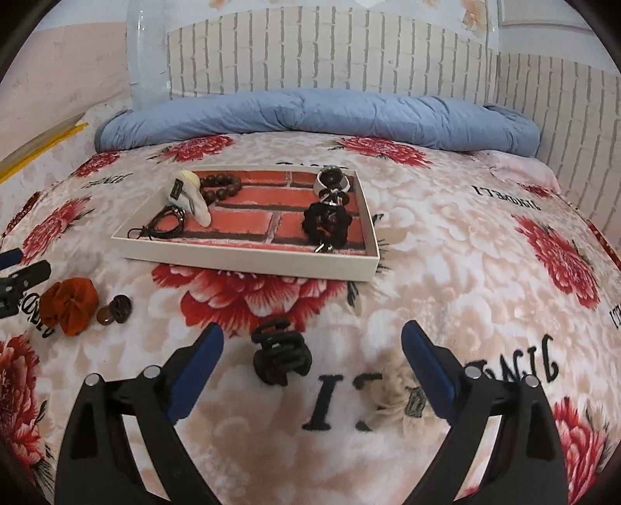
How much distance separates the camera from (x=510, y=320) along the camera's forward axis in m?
0.195

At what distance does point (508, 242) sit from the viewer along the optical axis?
12.18 inches

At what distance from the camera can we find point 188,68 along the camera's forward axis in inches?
34.22

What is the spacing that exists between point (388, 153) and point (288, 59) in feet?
2.629

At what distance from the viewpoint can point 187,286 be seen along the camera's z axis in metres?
0.234

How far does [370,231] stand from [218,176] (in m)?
0.304

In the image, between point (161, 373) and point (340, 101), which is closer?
point (161, 373)

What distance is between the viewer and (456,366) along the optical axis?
0.235 feet

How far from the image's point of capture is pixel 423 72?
2.816ft

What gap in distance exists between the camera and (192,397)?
71 millimetres

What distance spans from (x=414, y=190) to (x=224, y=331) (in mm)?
389

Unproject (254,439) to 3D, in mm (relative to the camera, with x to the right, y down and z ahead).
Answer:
(-40, 129, 127)

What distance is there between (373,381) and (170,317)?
0.195m

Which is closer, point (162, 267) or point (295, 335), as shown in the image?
point (295, 335)

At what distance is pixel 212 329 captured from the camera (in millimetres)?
102

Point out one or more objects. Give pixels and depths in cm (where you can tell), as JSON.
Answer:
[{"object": "cream scrunchie", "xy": [399, 393], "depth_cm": 13.9}, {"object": "shallow white tray", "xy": [248, 260], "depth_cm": 23.7}, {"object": "orange scrunchie", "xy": [70, 305]}]

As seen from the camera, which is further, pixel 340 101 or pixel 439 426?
pixel 340 101

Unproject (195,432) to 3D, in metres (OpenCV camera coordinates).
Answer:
(-0.085, 0.130, 0.123)
